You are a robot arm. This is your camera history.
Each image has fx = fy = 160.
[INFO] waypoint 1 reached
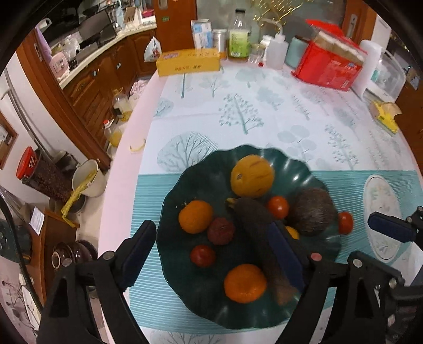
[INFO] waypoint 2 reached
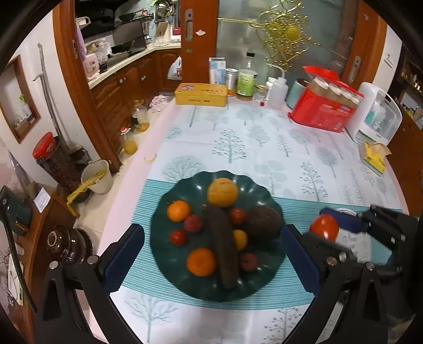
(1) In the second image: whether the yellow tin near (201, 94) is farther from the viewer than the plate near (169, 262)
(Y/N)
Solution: Y
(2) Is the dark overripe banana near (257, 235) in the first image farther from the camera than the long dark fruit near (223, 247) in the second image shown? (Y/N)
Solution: N
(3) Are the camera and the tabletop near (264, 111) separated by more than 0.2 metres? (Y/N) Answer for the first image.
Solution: Y
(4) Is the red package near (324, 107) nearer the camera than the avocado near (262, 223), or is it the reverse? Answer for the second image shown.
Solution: the avocado
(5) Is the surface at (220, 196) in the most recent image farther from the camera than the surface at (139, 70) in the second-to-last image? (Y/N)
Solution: N
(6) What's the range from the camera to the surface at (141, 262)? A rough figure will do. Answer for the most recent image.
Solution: 0.24 metres
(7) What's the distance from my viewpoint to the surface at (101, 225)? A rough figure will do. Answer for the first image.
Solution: 0.20 metres
